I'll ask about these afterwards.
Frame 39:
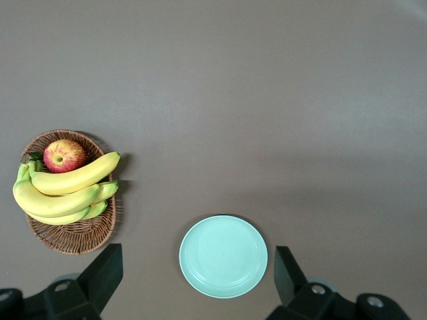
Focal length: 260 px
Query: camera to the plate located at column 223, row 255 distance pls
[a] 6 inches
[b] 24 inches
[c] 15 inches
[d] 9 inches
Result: b
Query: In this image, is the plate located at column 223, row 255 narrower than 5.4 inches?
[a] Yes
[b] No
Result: b
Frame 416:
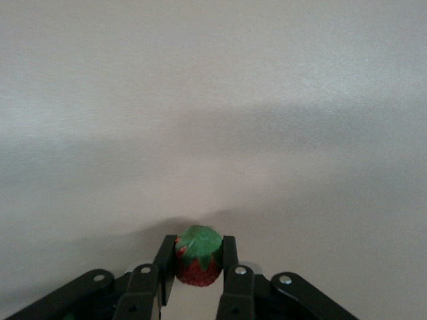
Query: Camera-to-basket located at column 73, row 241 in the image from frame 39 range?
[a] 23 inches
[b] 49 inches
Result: a
